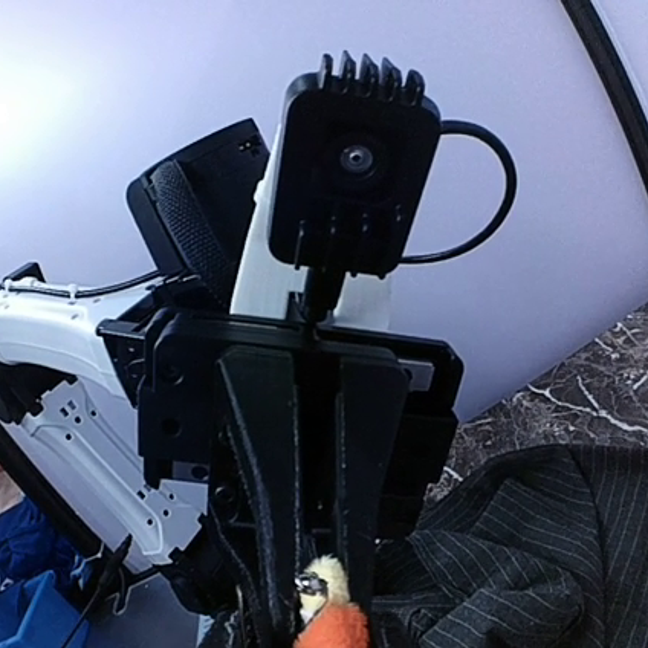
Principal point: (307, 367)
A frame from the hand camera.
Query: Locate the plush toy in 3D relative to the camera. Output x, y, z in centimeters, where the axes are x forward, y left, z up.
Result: (8.1, -0.4, -4.7)
